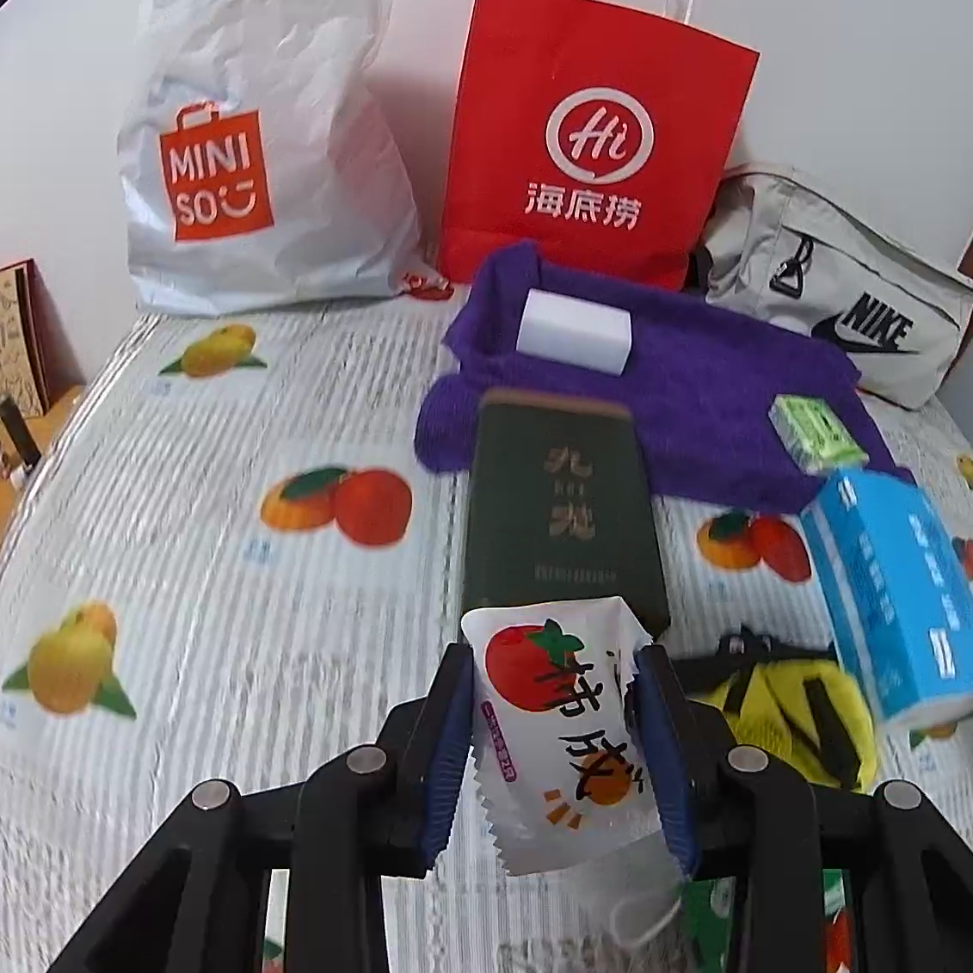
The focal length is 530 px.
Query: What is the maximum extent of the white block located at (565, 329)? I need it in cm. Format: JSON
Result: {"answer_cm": 7.9}
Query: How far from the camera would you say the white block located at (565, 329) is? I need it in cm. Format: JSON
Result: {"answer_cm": 35.5}
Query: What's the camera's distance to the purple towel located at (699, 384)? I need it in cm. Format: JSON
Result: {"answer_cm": 39.9}
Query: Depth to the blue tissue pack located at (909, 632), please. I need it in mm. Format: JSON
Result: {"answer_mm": 222}
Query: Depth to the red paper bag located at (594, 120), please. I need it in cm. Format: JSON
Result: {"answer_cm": 31.7}
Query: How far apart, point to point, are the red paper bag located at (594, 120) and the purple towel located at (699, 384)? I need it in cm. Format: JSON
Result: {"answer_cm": 23.1}
